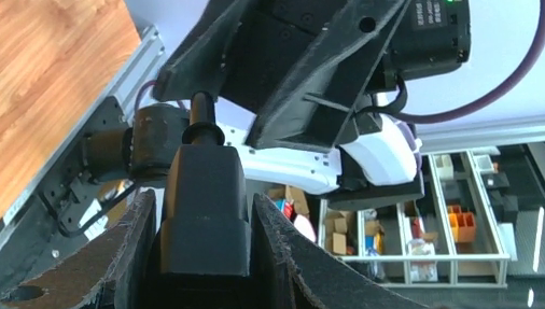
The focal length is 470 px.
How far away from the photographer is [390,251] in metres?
4.602

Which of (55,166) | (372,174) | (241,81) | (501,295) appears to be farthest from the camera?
(501,295)

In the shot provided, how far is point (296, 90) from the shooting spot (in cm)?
18.4

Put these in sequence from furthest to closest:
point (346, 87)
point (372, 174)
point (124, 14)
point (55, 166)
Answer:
point (124, 14), point (372, 174), point (55, 166), point (346, 87)

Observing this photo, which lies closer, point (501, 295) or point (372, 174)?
point (372, 174)

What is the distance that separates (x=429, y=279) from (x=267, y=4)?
4696 millimetres

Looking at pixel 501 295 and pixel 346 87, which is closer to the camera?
pixel 346 87

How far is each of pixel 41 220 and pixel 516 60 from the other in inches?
27.89

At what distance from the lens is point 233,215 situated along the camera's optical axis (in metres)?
0.107

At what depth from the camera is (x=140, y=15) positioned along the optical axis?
770 mm

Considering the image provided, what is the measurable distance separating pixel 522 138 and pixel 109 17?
2.227ft

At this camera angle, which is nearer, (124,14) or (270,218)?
(270,218)

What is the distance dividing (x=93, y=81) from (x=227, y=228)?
54.3 centimetres

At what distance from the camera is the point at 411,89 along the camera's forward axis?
0.805 meters

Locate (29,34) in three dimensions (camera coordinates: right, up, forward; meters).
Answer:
(-0.264, 0.131, 0.474)

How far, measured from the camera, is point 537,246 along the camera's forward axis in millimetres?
4504

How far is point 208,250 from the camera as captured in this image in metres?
0.098

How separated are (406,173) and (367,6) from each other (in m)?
0.370

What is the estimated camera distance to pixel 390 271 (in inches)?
178.50

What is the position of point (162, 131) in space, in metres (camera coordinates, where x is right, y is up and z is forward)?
(-0.120, 0.024, 0.492)

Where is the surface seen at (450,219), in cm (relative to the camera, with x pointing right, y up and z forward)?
(165.2, -60.7, 464.8)

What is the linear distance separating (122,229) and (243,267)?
0.032 metres

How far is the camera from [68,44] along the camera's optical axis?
1.772 feet
